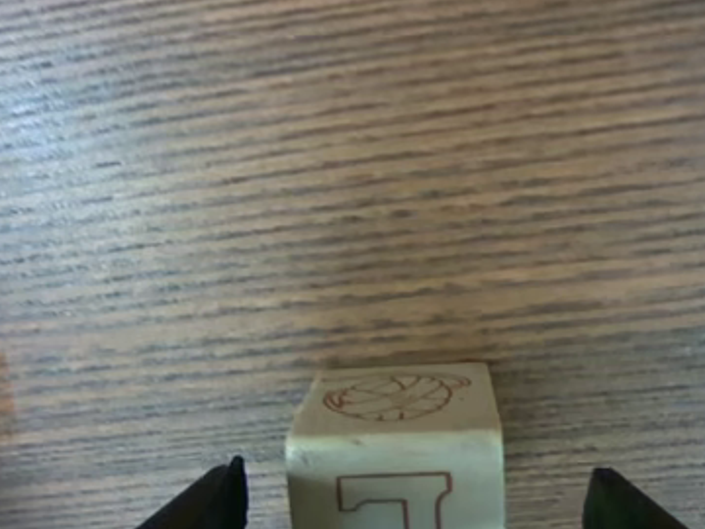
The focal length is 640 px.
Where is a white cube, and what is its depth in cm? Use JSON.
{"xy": [396, 439], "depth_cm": 8.6}
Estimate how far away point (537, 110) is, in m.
0.106
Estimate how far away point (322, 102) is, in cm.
10.7
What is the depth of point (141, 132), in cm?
11.0
